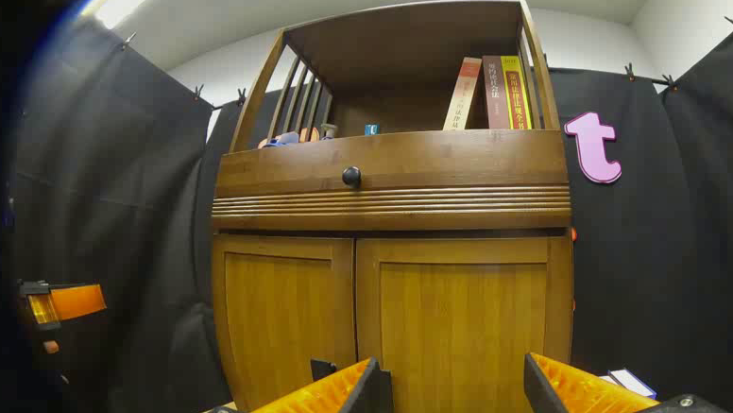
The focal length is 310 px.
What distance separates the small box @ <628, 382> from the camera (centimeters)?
32.3 cm
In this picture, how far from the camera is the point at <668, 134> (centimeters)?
67.2 cm
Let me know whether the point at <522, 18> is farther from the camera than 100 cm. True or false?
false
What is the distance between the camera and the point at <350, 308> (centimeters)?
39.3 cm
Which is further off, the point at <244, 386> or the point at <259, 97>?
the point at <259, 97>
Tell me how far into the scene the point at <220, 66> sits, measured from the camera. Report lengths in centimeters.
221.3 cm
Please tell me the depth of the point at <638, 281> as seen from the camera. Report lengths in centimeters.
64.0 cm
